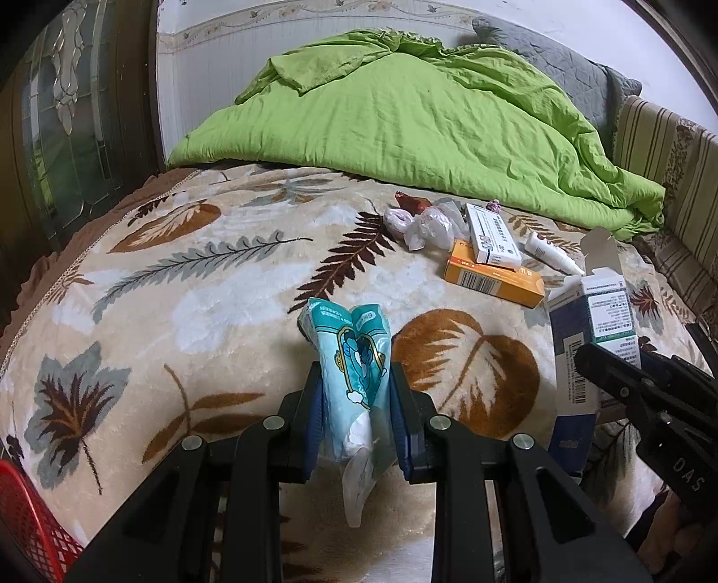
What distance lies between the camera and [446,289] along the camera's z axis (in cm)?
25.3

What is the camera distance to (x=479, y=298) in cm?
24.7

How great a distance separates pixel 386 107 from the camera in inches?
18.13

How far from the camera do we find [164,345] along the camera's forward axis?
0.547ft

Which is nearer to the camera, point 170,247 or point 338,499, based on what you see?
point 338,499

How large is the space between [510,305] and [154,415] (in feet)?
1.004

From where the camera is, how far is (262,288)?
0.221 m

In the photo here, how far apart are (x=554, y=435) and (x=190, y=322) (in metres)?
0.265

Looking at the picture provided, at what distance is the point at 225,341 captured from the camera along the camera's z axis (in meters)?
0.175

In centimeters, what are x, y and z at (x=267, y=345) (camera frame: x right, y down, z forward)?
(-6.0, 3.1, 17.6)

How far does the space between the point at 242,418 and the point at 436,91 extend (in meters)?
0.694

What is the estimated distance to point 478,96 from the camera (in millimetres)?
514

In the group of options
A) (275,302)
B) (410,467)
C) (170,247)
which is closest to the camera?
(410,467)

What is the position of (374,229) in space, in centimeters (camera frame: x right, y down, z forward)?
(1.9, -8.2, 32.1)

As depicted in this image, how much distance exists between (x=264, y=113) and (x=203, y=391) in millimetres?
554

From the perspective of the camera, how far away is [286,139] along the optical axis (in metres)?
0.460

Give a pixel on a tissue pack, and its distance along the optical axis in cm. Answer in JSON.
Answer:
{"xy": [348, 345], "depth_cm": 11.8}
